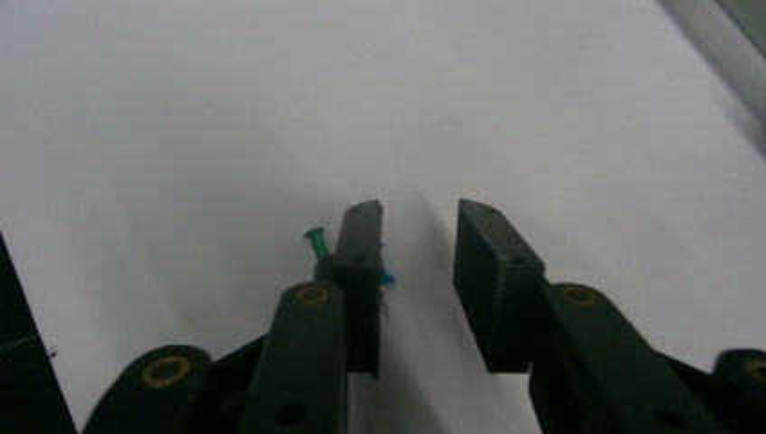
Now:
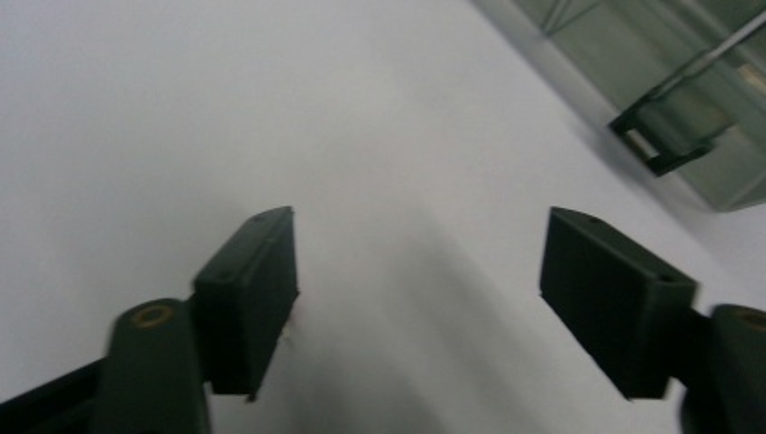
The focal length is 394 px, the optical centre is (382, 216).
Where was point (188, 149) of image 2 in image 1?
[262, 103]
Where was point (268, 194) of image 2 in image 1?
[348, 162]
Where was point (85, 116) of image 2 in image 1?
[154, 59]
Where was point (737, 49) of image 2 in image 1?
out of view
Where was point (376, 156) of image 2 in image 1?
[476, 127]
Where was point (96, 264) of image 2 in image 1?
[161, 224]
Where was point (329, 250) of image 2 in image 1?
[414, 233]
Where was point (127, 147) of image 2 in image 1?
[196, 96]
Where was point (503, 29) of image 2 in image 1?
out of view
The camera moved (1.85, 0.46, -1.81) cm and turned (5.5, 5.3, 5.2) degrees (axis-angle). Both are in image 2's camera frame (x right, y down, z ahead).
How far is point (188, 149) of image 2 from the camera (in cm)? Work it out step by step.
Match in image 1: (262, 103)
Lens distortion: small
Corrected for the turn = (262, 103) rotated by (-5.5, -5.3, -5.2) degrees = (216, 153)
Parallax in x = 216 − 188 = 28 px
Pixels from centre = 216 − 382 = -166 px
Depth = (focal length × move right − pixels from centre × move ahead) ÷ parallax = (394 × 1.85 − (-166) × (-1.81)) ÷ 28 = (728.9 − 300.46) ÷ 28 = 428.44 ÷ 28 = 15.3 cm
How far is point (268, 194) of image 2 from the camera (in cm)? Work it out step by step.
Match in image 1: (348, 162)
Lens distortion: small
Corrected for the turn = (348, 162) rotated by (-5.5, -5.3, -5.2) degrees = (308, 205)
Parallax in x = 308 − 268 = 40 px
Pixels from centre = 308 − 382 = -74 px
Depth = (focal length × move right − pixels from centre × move ahead) ÷ parallax = (394 × 1.85 − (-74) × (-1.81)) ÷ 40 = (728.9 − 133.94) ÷ 40 = 594.96 ÷ 40 = 14.9 cm
